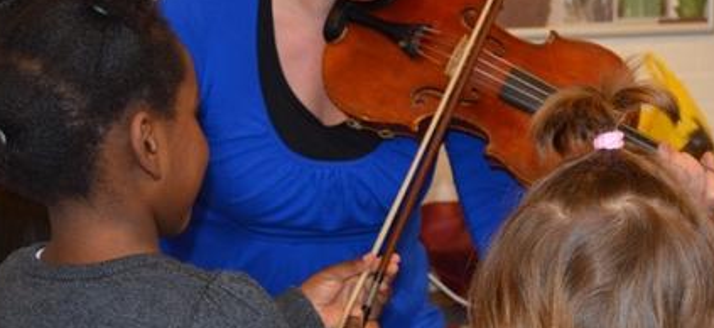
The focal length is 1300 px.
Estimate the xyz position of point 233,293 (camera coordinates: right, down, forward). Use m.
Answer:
(-0.11, 0.12, 1.20)

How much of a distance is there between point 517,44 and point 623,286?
2.29 ft

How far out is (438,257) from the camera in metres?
3.21

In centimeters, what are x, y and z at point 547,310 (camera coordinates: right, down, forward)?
(18, 14, 126)

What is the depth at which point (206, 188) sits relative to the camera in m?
1.70

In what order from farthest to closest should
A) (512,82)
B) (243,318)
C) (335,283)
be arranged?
(512,82) → (335,283) → (243,318)

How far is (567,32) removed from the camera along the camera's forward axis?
11.5ft

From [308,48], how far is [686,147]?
4.92ft

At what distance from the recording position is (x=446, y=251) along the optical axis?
10.5 ft

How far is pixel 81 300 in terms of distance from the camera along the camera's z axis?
1190 millimetres

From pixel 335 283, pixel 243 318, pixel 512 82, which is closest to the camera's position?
pixel 243 318

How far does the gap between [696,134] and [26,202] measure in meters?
1.82

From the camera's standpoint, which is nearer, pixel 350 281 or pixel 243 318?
pixel 243 318

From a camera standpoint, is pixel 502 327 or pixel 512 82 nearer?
pixel 502 327

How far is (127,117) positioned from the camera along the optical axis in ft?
4.07

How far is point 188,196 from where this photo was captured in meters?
1.32

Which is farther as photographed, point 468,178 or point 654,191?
point 468,178

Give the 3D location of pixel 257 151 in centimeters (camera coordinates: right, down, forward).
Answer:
(-13, -2, 167)

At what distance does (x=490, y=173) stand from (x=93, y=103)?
30.0 inches

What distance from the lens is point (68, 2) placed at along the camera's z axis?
1.24 metres

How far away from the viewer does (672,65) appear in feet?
12.2

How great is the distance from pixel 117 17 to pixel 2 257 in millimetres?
552
